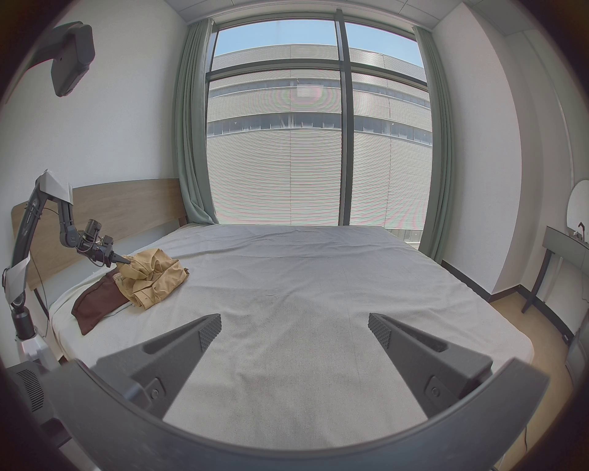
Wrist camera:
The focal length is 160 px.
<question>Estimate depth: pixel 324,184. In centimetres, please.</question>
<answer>147.1 centimetres.</answer>
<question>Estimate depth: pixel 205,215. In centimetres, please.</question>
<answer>140.1 centimetres.</answer>
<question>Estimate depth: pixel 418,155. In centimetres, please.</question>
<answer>121.7 centimetres.</answer>
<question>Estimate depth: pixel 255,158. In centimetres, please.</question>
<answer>137.9 centimetres.</answer>
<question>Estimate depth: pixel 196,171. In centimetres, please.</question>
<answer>127.7 centimetres.</answer>
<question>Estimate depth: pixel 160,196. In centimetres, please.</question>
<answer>110.2 centimetres.</answer>
